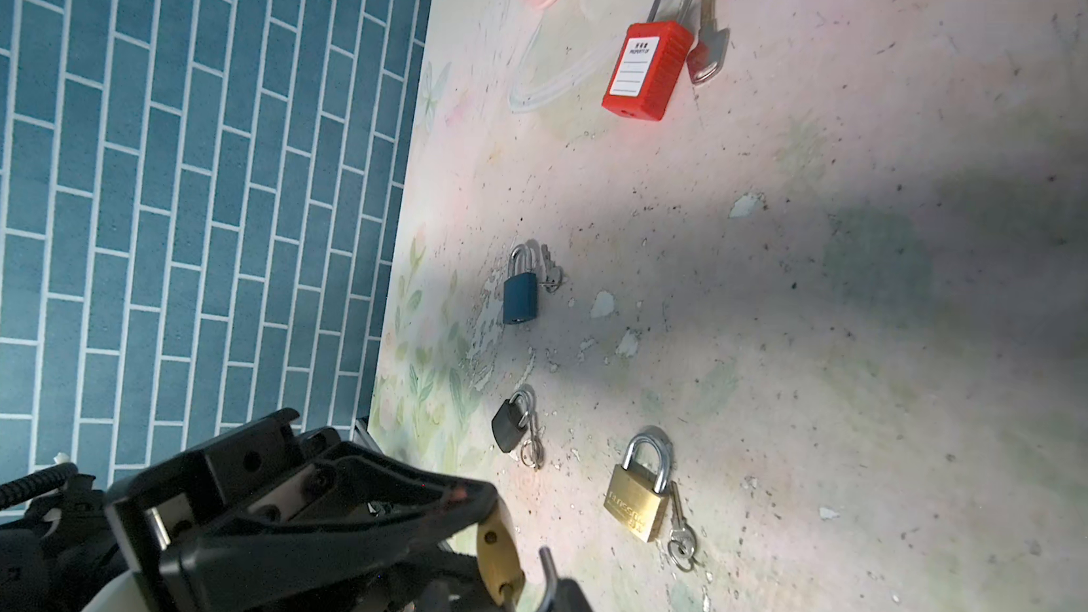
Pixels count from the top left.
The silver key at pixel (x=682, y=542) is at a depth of 23 cm.
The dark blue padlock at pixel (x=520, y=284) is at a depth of 36 cm.
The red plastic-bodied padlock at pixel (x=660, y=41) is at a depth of 25 cm.
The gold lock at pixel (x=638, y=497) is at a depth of 25 cm.
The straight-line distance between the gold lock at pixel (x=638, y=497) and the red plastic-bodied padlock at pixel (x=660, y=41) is 24 cm.
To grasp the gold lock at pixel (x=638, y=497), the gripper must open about 3 cm.
